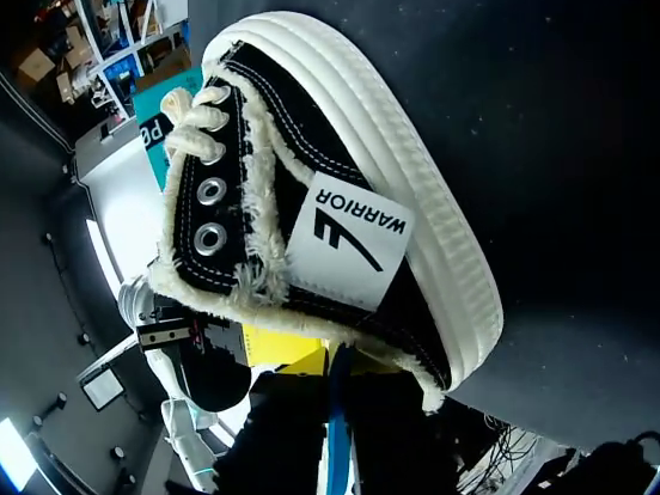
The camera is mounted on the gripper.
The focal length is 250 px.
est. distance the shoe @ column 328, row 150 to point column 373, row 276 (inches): 2
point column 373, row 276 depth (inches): 3
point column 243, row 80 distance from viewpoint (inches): 4
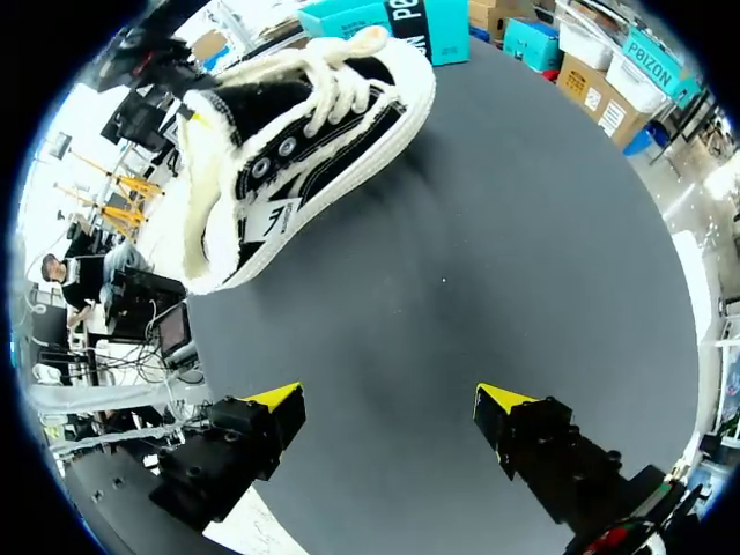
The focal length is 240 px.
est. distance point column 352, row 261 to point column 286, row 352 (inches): 4
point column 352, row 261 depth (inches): 9
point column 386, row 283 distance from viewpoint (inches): 9
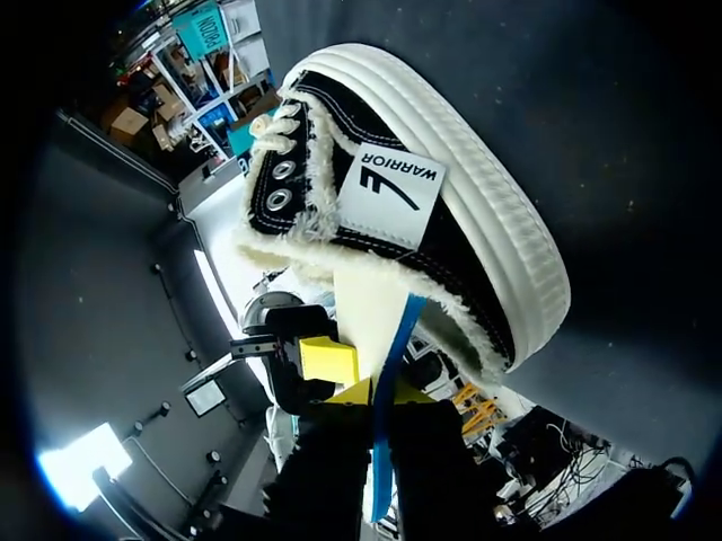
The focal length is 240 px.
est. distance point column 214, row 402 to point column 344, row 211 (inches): 70
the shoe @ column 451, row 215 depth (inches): 3
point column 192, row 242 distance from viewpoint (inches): 99
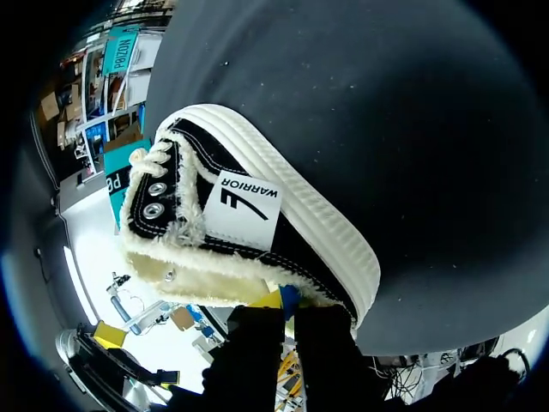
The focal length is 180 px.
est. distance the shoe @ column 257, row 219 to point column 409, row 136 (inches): 3
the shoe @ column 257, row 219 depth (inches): 3
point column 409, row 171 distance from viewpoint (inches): 3
